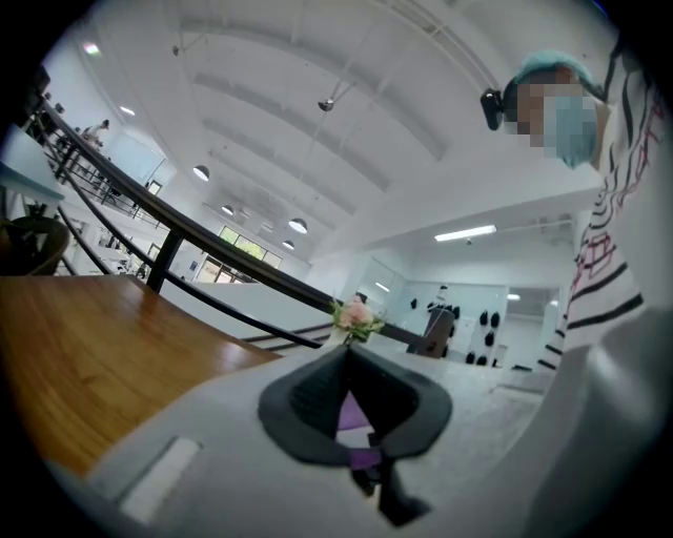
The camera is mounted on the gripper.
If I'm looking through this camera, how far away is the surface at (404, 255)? About 498.3 cm.
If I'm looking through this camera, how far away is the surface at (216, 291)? About 176.5 cm.
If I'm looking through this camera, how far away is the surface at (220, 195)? About 479.8 cm.
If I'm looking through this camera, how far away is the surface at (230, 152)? About 367.2 cm.
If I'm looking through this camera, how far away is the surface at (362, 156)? About 313.3 cm.
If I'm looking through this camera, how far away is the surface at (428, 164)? About 260.7 cm.
